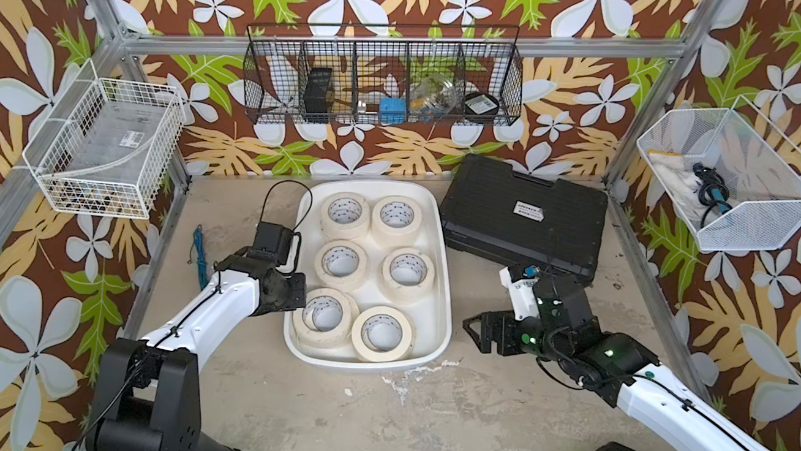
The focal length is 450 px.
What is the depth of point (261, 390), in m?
0.877
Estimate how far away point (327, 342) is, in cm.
86.5
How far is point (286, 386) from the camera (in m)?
0.872
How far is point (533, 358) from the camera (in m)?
0.702
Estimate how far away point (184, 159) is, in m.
1.235
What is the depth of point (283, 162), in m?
1.252
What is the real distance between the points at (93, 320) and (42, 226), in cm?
23.0
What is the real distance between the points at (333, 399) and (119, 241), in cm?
57.5
